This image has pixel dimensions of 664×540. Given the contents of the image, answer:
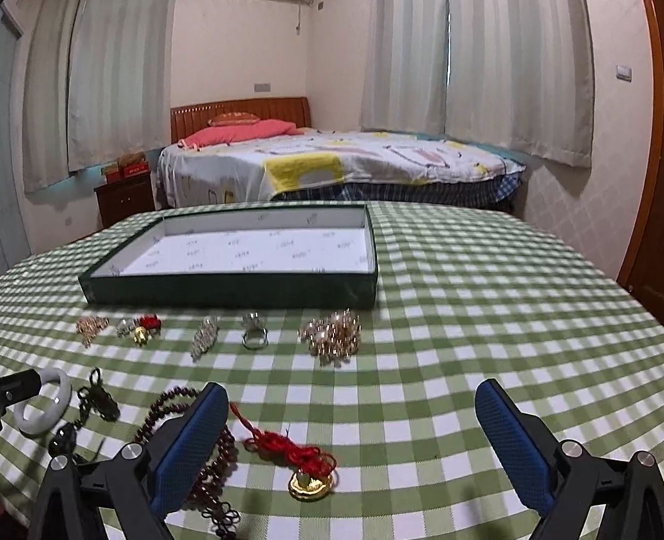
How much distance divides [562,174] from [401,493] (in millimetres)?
1749

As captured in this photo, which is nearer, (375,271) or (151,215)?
(375,271)

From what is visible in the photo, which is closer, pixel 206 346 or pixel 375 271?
pixel 206 346

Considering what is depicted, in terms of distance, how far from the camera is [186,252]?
1.264ft

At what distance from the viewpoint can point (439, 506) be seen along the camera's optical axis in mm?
105

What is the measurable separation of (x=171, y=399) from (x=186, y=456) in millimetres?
111

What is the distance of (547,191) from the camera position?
133.8cm

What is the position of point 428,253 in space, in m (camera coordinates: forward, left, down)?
(0.363, -0.118, -0.021)

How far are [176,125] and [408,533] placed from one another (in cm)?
279.9

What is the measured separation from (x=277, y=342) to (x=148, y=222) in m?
0.585

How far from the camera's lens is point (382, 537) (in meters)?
0.095

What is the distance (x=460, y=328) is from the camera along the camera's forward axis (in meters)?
0.229

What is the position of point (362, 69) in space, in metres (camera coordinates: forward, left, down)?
(2.173, -0.219, -1.689)

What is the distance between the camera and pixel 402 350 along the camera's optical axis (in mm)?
211

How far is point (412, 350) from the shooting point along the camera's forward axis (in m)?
0.210

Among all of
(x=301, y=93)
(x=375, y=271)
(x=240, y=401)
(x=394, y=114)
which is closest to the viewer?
(x=240, y=401)

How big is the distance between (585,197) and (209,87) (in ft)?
9.560

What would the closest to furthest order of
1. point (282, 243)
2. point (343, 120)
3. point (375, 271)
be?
1. point (375, 271)
2. point (282, 243)
3. point (343, 120)

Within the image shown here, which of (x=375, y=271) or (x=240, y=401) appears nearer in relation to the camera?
(x=240, y=401)

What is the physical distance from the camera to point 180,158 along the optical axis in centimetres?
152.3

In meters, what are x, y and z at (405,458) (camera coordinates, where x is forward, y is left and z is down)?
(0.133, -0.037, 0.096)

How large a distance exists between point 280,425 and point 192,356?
0.092m

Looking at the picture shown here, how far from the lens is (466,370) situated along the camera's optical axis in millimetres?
186
